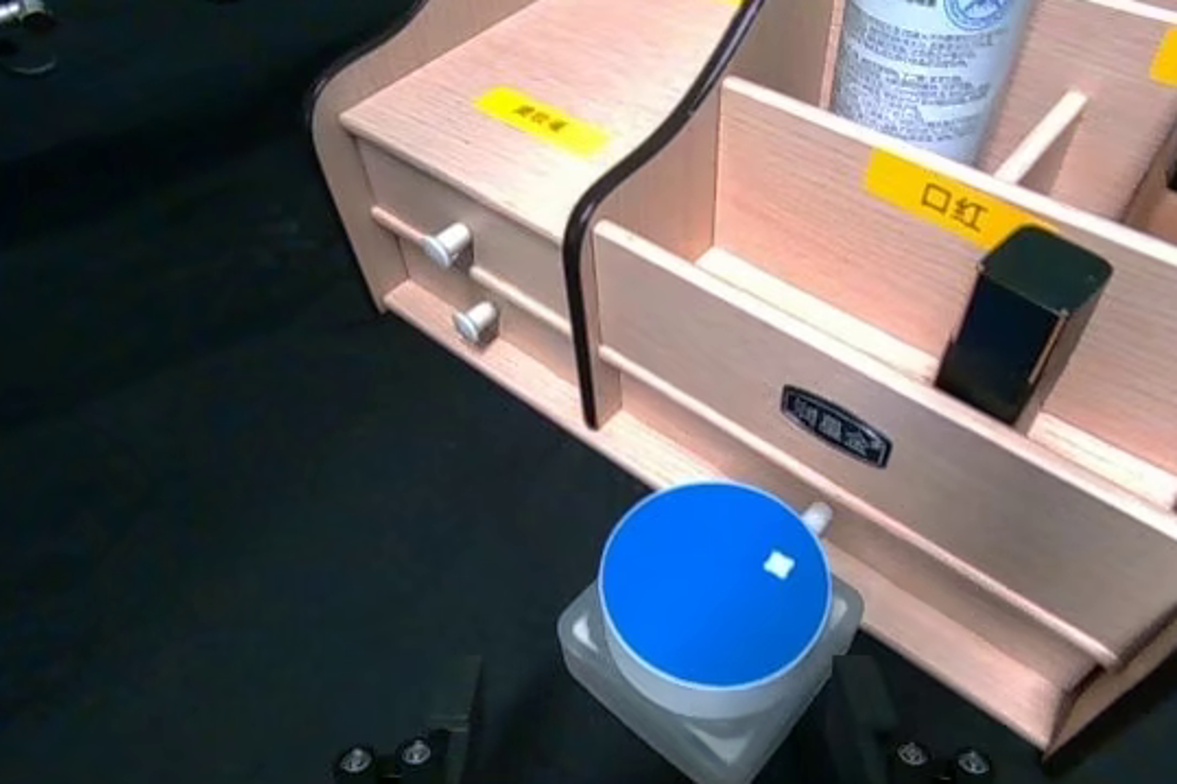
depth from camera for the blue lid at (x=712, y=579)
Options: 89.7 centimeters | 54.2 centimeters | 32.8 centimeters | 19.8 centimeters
19.8 centimeters
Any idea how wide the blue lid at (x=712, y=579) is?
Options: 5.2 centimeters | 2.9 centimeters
5.2 centimeters
